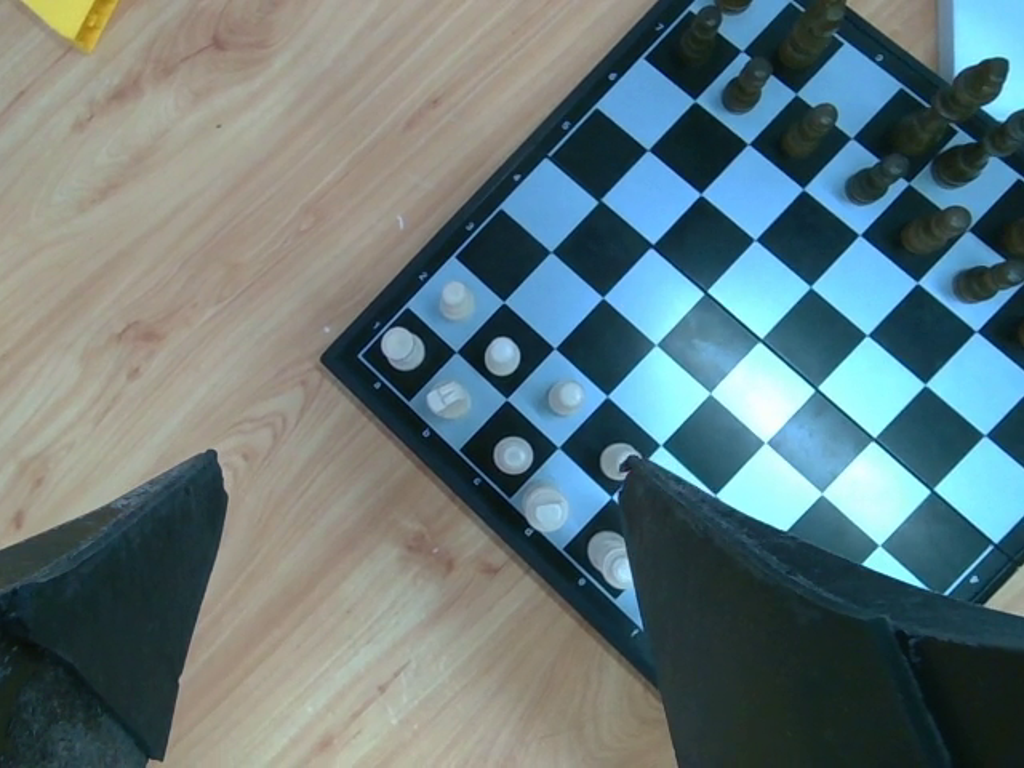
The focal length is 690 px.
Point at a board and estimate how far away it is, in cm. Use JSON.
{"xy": [668, 255], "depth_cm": 31.2}
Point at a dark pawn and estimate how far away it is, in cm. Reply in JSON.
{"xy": [871, 183], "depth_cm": 29.1}
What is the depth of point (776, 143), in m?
0.310
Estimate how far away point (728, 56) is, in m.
0.316
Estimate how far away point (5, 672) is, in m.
0.071
